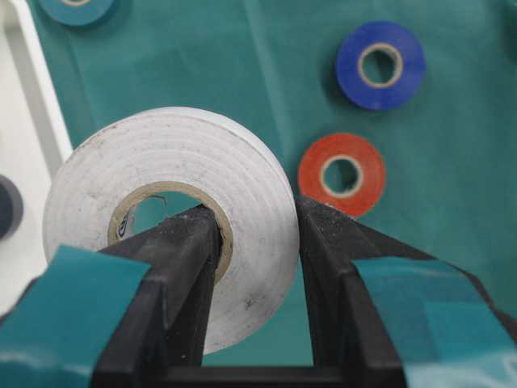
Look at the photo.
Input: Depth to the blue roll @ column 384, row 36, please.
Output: About 44.2 cm
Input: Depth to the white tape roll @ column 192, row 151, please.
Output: About 14.1 cm
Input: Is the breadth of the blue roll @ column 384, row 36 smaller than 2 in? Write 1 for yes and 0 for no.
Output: 0
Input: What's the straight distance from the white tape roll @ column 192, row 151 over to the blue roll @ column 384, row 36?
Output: About 35.0 cm
